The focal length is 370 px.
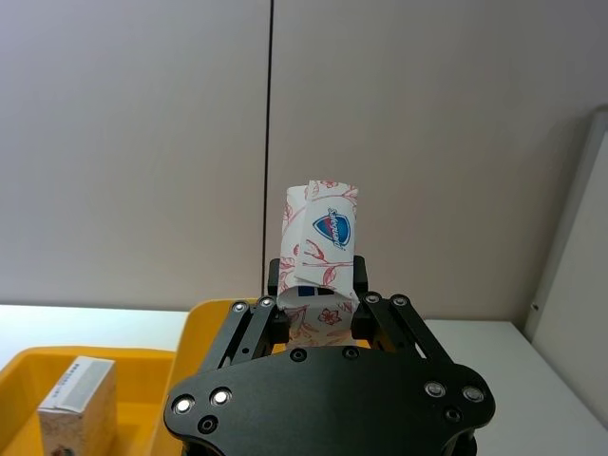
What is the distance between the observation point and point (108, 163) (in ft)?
1.538

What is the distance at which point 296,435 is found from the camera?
9.4 centimetres

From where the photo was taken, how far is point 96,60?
1.393 feet

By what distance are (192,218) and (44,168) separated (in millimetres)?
194

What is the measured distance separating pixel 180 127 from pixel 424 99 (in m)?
0.297

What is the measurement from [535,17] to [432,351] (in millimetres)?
450

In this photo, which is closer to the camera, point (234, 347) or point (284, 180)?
point (234, 347)

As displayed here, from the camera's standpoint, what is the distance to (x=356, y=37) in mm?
421

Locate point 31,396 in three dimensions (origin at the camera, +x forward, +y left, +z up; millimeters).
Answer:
(384, 285, -177)

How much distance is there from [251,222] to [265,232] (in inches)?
0.93

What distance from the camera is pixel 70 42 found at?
417 millimetres

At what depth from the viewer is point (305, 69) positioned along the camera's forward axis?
433 mm

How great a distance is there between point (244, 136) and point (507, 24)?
32.7 cm

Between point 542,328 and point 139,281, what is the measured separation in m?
0.576

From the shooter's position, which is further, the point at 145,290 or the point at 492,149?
the point at 145,290

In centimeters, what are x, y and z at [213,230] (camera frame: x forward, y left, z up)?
(50.5, 12.5, -0.5)

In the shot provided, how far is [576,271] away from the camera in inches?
17.86

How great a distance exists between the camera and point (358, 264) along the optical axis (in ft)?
0.538

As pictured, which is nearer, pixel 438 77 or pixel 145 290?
pixel 438 77

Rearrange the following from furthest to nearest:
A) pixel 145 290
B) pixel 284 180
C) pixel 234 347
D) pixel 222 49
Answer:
1. pixel 145 290
2. pixel 284 180
3. pixel 222 49
4. pixel 234 347

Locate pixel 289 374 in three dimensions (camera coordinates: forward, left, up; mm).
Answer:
(113, 5, -45)

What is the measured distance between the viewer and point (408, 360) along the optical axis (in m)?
0.116

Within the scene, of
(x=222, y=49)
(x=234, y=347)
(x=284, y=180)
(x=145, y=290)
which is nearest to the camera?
(x=234, y=347)
